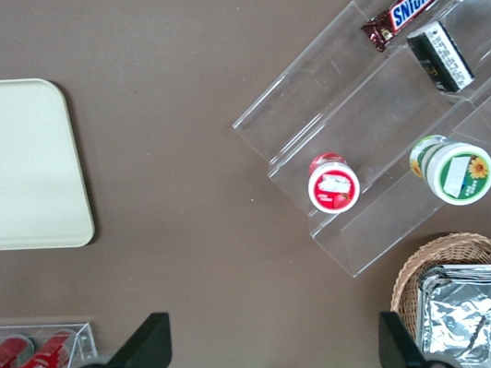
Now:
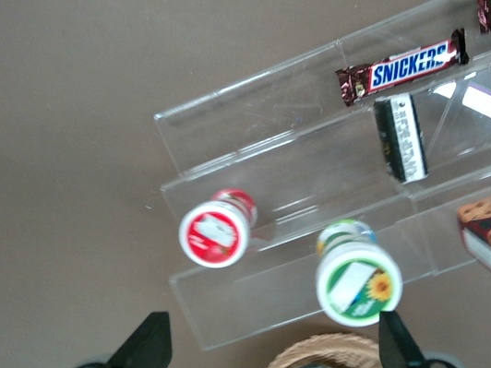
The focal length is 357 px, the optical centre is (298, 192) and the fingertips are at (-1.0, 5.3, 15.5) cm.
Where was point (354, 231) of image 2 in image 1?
[437, 141]
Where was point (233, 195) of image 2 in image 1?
[328, 157]
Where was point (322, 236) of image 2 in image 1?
[412, 156]
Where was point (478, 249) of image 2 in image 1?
out of view
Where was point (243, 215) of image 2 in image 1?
[347, 165]
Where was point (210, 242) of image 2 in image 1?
[334, 193]
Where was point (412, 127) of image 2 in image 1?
[449, 46]
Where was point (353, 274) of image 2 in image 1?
[455, 167]
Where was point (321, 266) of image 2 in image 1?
[430, 171]
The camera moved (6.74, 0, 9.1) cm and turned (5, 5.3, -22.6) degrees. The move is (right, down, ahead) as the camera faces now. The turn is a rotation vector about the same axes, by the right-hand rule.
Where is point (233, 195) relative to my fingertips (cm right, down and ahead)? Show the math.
In image 1: (328, 157)
Lens distortion: small
Corrected for the turn = (328, 157) rotated by (-5, -5.3, 22.6) degrees = (301, 195)
Parallax in x = 301 - 233 = 68 px
Pixels from centre = 301 - 298 = 3 px
Depth = (focal length * move right - pixels from centre * move ahead) / parallax = (357 * 6.74 - 3 * 9.1) / 68 = (2406.18 - 27.3) / 68 = 2378.88 / 68 = 35.0 cm
Right of the camera = (x - centre x) * depth / focal length = (233 - 298) * 35.0 / 357 = -6.4 cm
Down from the camera = (y - centre y) * depth / focal length = (195 - 192) * 35.0 / 357 = 0.3 cm
From the fingertips = (right, down, depth) - fingertips = (-6.4, 0.3, 35.0) - (-1.0, 5.3, 15.5) = (-5.4, -5.0, 19.5) cm
Between the fingers? no
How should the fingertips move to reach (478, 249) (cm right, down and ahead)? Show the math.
In image 1: out of view, so can't triangulate
Depth by eye ~ 27.5 cm
Right of the camera = (x - centre x) * depth / focal length = (478 - 298) * 27.5 / 357 = 13.9 cm
Down from the camera = (y - centre y) * depth / focal length = (249 - 192) * 27.5 / 357 = 4.4 cm
From the fingertips = (right, down, depth) - fingertips = (13.9, 4.4, 27.5) - (-1.0, 5.3, 15.5) = (14.9, -0.9, 12.0) cm
Between the fingers? no
